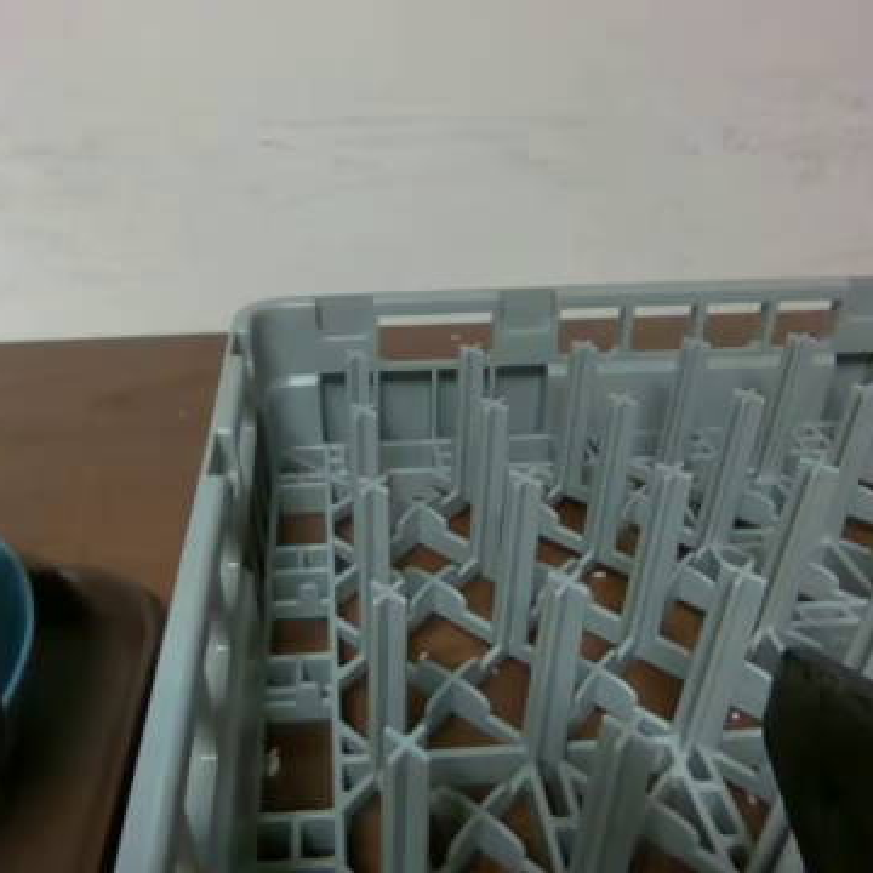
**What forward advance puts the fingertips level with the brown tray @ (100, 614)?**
8.2 in.

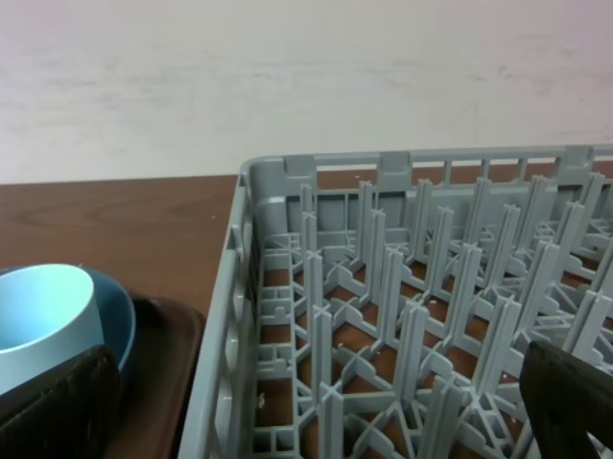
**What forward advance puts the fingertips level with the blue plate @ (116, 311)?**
6.9 in.

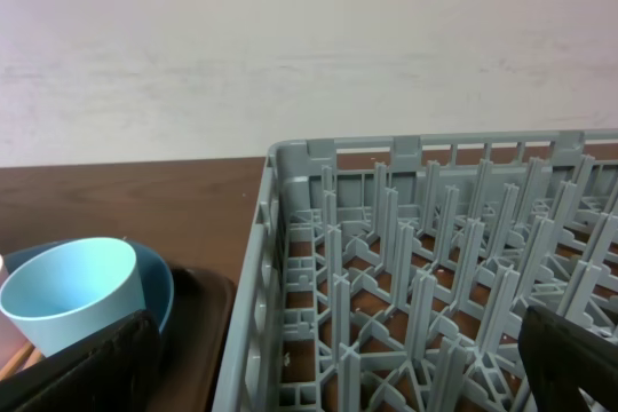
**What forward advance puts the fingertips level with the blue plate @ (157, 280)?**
6.9 in.

